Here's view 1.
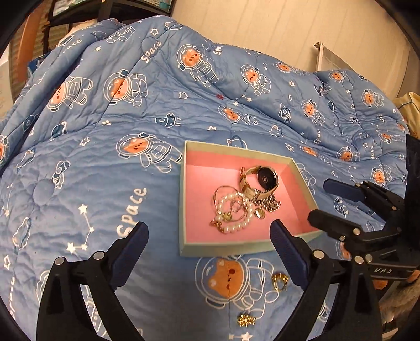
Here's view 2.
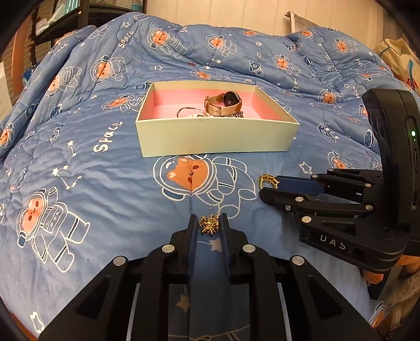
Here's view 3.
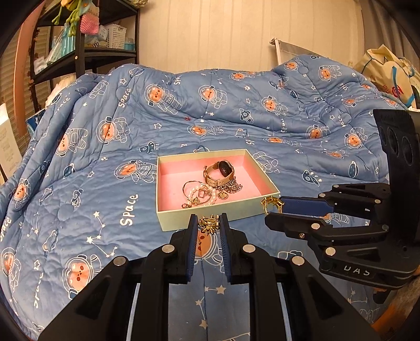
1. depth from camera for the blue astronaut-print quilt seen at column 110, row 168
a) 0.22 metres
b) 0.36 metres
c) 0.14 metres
b
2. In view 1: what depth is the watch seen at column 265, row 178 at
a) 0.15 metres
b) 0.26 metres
b
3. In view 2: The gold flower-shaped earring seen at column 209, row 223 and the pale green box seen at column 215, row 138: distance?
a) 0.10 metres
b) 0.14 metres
a
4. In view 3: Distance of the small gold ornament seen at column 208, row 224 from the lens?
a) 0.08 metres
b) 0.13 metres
b
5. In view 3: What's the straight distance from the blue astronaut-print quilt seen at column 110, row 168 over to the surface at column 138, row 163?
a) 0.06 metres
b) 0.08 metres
b
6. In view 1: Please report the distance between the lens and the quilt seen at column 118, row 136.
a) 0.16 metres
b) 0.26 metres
b
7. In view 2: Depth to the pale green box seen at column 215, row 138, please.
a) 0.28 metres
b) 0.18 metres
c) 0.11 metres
b
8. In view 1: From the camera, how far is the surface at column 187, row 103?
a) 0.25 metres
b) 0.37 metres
b
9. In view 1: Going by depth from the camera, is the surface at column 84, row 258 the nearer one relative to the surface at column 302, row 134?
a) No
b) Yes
b
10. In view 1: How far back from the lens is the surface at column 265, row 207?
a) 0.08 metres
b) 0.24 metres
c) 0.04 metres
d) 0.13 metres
b
